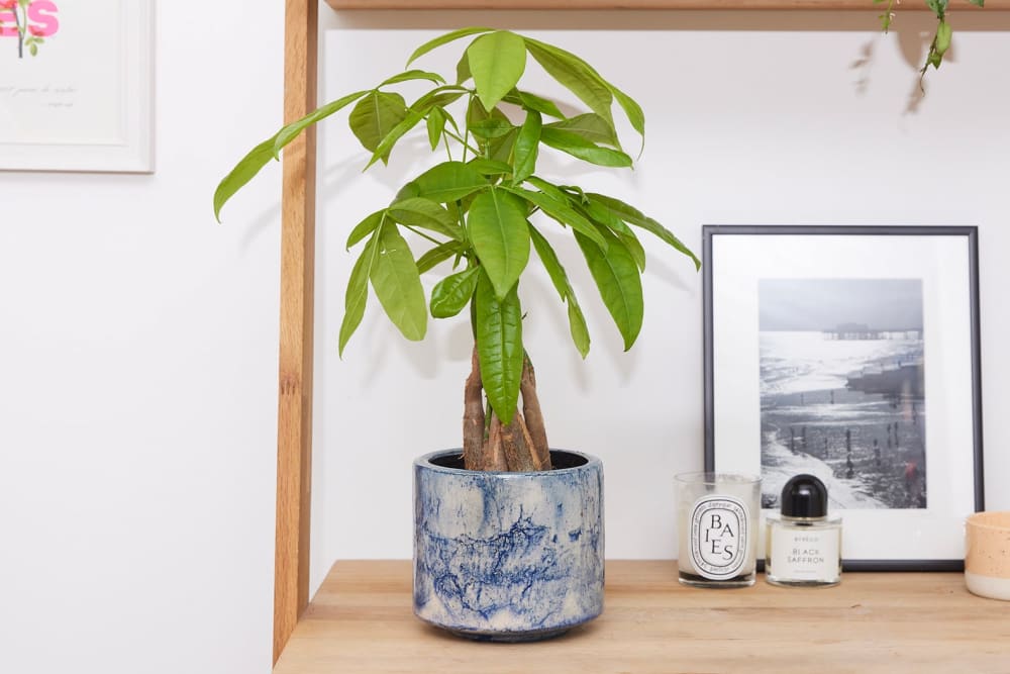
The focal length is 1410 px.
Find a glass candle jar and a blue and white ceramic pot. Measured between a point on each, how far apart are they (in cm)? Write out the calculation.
Glass candle jar: at (717, 528), depth ~ 115.7 cm
Blue and white ceramic pot: at (507, 547), depth ~ 103.6 cm
Gap across the image ~ 17.3 cm
Depth gap = 115.7 - 103.6 = 12.1 cm
Total distance = sqrt(gap across the image**2 + depth gap**2) = sqrt(17.3**2 + 12.1**2) = 21.1 cm
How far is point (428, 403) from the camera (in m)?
1.252
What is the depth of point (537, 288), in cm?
124.8
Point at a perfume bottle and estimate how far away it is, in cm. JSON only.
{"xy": [803, 538], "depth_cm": 116.3}
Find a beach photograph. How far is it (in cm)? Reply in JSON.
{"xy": [843, 388], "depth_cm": 124.0}
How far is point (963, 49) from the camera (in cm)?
124.9
